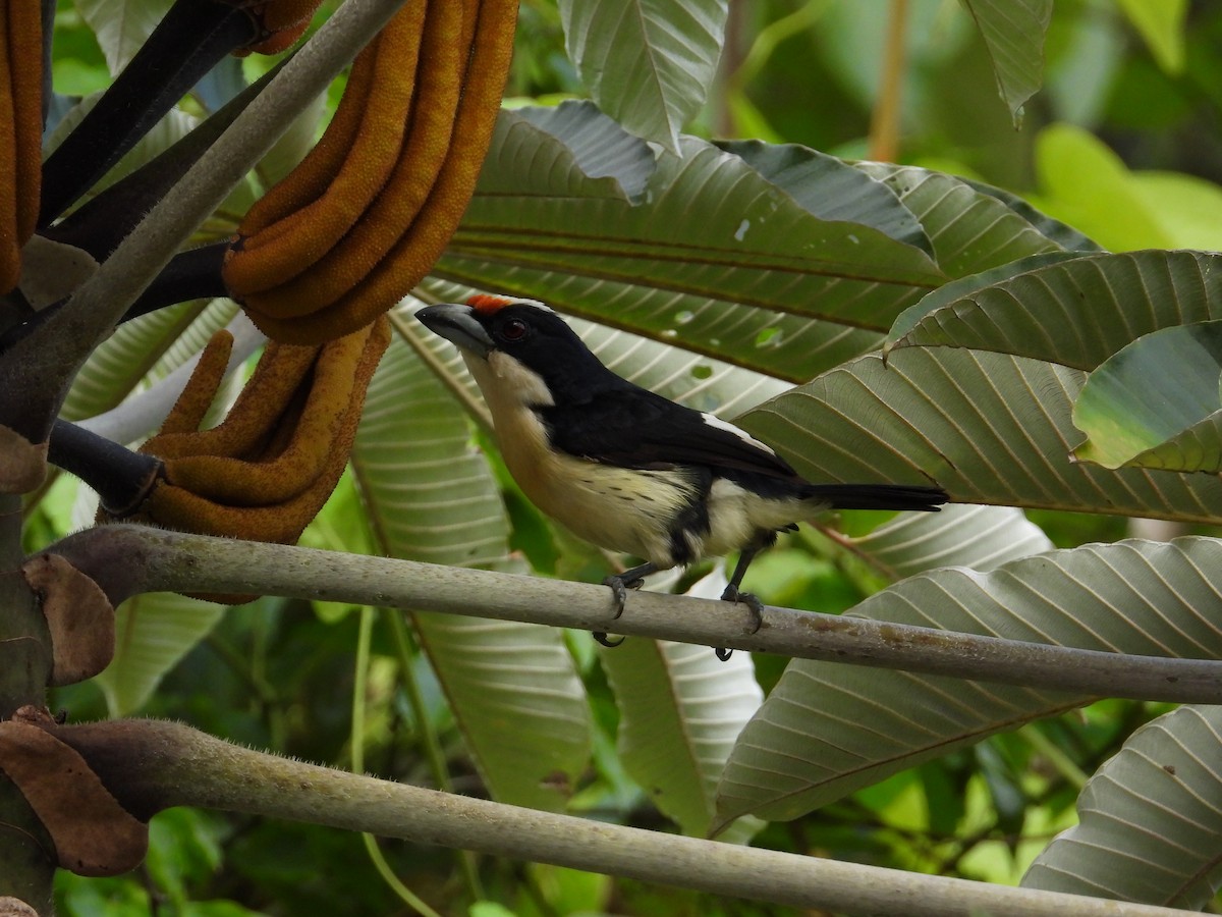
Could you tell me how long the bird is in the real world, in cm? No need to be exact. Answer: roughly 18 cm
